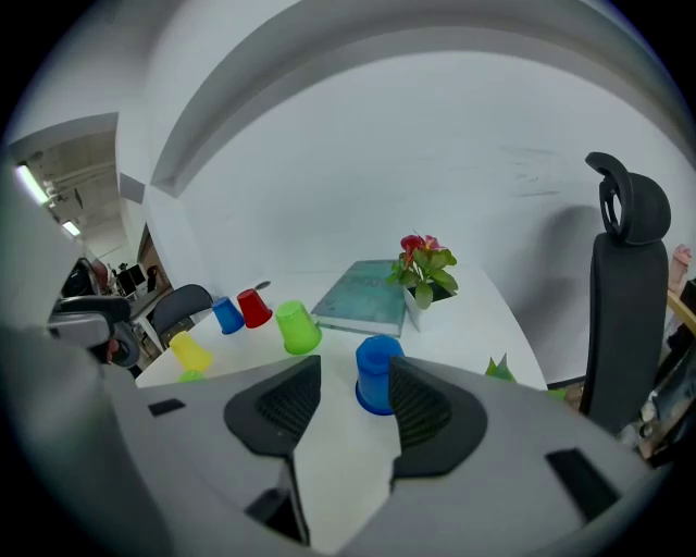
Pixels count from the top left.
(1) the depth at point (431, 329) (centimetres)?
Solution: 24.9 centimetres.
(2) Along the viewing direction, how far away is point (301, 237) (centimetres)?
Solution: 53.0 centimetres.
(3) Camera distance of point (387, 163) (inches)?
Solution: 13.7 inches.
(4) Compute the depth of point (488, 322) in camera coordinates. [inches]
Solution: 9.0 inches.
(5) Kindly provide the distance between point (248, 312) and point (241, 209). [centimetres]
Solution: 46.0 centimetres.
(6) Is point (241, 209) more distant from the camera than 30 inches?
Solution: Nope.
